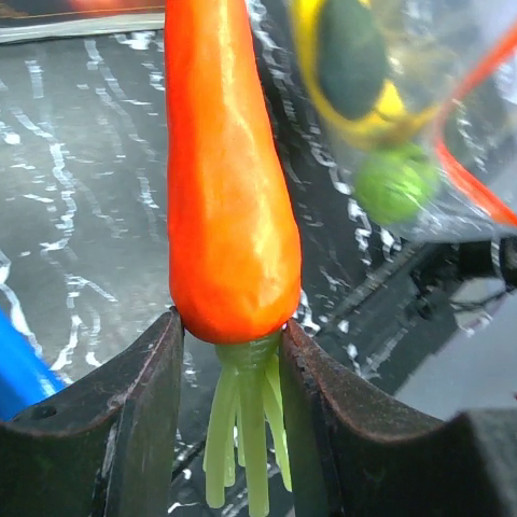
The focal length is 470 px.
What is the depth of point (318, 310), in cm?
48.0
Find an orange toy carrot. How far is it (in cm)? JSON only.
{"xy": [233, 231], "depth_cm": 12.9}
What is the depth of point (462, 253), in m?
0.59
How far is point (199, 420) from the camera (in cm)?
40.1
